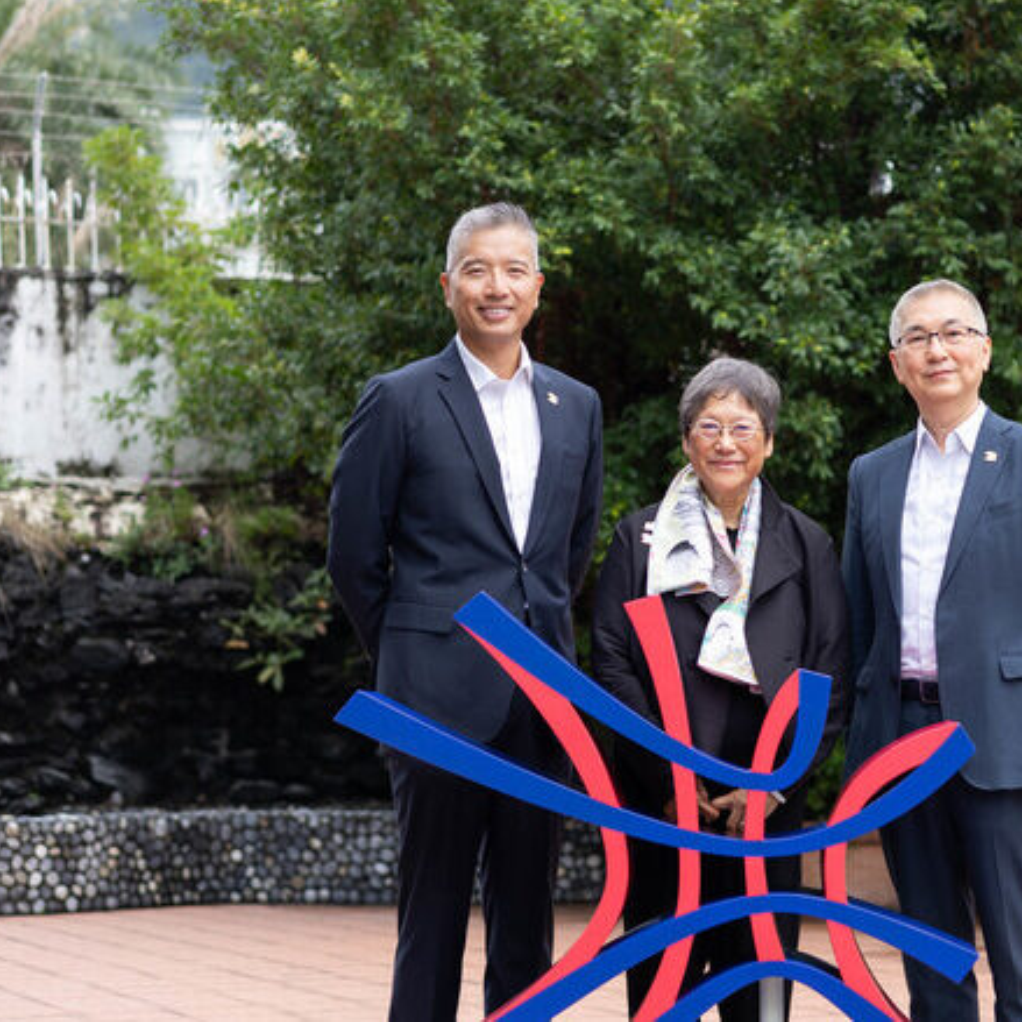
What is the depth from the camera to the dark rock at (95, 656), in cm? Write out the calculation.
Opposite edges: (68, 654), (129, 658)
True size parallel to the image plane ≈ 33.7 cm
Size in pixels = √((129 - 68)² + (658 - 654)²) = 61 px
Focal length ≈ 2000 px
Depth = focal length × true size / size in pixels = 2000 × 33.7 / 61 = 1104.9 cm
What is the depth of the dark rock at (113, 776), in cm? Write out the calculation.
Opposite edges: (86, 761), (147, 791)
True size parallel to the image plane ≈ 38.3 cm
Size in pixels = √((147 - 86)² + (791 - 761)²) = 68 px
Depth = focal length × true size / size in pixels = 2000 × 38.3 / 68 = 1126.5 cm
